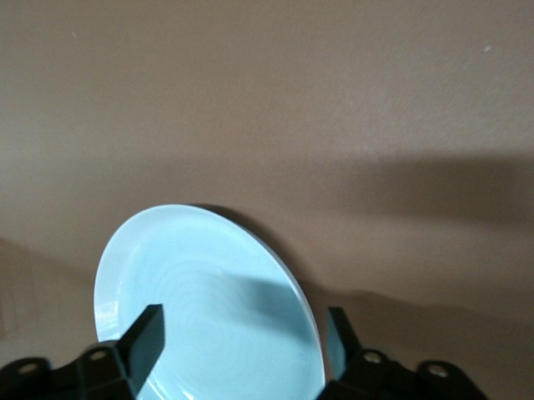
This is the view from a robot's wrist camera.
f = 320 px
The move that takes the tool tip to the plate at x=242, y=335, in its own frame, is 1 cm left, 3 cm down and 4 cm forward.
